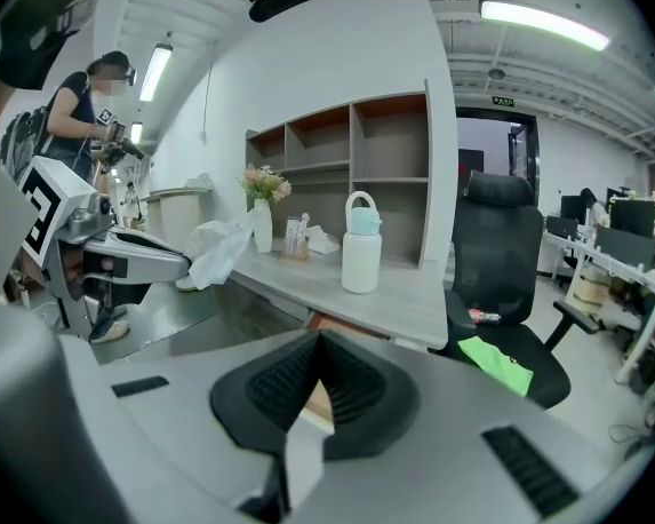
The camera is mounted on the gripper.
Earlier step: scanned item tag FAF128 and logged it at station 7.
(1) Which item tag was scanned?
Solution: The scanned item tag was FAF128.
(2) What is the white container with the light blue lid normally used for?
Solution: Holding drinks
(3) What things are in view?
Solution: There is a bottle, a vase of flowers, a plastic bag, shelves, desks, an office chair with a green cloth, robot parts and people.
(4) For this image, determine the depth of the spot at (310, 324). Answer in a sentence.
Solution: It's 16.3 in away.
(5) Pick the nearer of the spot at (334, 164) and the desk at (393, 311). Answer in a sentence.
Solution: The desk at (393, 311) sits closer.
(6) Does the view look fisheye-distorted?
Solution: Yes, strongly curved
